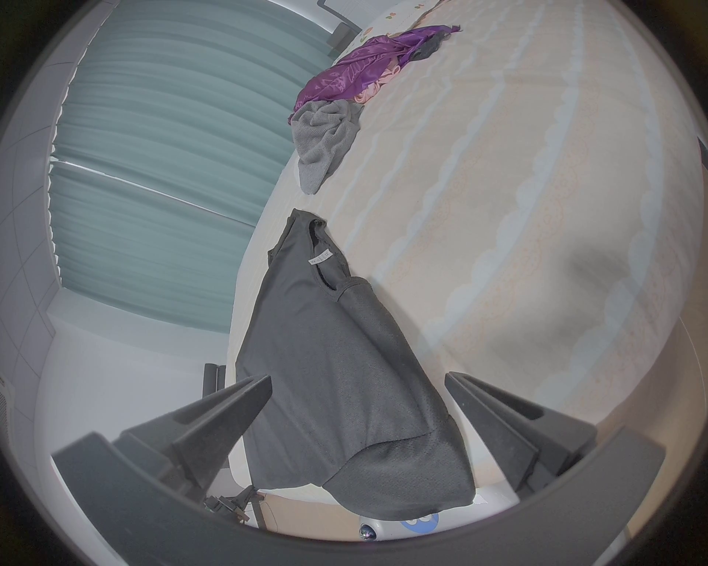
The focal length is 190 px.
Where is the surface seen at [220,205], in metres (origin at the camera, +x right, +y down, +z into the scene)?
(-1.103, -0.643, 1.323)

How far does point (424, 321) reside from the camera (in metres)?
0.133

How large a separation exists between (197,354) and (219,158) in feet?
7.172

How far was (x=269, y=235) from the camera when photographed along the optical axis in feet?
2.225

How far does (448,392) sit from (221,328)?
284.3cm

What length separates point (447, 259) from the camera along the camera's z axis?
0.427 ft

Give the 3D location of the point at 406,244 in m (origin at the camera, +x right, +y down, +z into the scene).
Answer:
(0.047, -0.034, 0.164)

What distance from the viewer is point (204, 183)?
3.803ft

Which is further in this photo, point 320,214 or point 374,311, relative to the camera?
point 320,214

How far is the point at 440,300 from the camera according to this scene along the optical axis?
128mm

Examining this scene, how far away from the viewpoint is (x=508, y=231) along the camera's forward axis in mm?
98

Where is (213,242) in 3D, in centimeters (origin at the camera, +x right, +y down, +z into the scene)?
(-128.8, -37.1, 149.9)

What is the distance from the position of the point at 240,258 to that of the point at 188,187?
2.656 feet

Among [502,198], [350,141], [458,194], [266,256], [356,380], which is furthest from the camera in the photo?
[266,256]

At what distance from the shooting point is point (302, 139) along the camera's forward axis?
326 mm

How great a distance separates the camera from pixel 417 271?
0.488 ft

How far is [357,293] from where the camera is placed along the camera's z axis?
0.598 feet

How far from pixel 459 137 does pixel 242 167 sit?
1624 millimetres

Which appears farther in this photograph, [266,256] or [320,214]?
[266,256]

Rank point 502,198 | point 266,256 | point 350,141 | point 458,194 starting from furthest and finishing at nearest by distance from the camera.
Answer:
point 266,256
point 350,141
point 458,194
point 502,198

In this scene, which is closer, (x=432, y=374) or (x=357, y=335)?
(x=432, y=374)

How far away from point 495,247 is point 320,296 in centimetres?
19.8

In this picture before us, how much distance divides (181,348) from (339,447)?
2720mm
